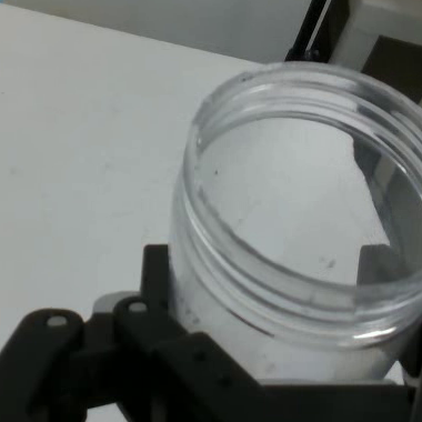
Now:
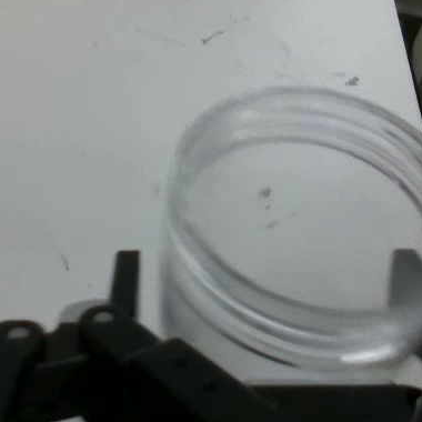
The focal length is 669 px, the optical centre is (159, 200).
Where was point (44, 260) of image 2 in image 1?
[120, 419]
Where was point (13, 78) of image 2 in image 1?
[89, 262]
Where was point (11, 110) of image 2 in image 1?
[89, 291]
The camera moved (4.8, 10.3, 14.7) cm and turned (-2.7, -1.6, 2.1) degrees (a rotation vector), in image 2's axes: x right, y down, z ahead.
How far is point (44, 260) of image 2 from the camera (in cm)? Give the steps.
Same point in image 1: (120, 419)
Lens distortion: small
With the camera's turn undone = (120, 419) rotated by (2.7, 1.6, -2.1) degrees = (146, 385)
Shift in y = 385 - 260 = 125 px
Pixels from centre = 385 - 200 = 185 px
Depth = (focal length · move down - pixels from centre · move ahead) / shift = (669 · 10.3 - 185 · 14.7) / 125 = (6890.7 - 2719.5) / 125 = 4171.2 / 125 = 33.4 cm
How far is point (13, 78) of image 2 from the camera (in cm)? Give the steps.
Same point in image 1: (89, 262)
Lens distortion: small
With the camera's turn undone = (89, 262) rotated by (2.7, 1.6, -2.1) degrees = (110, 232)
Shift in y = 232 - 78 = 154 px
Pixels from centre = 232 - 200 = 32 px
Depth = (focal length · move down - pixels from centre · move ahead) / shift = (669 · 10.3 - 32 · 14.7) / 154 = (6890.7 - 470.4) / 154 = 6420.3 / 154 = 41.7 cm
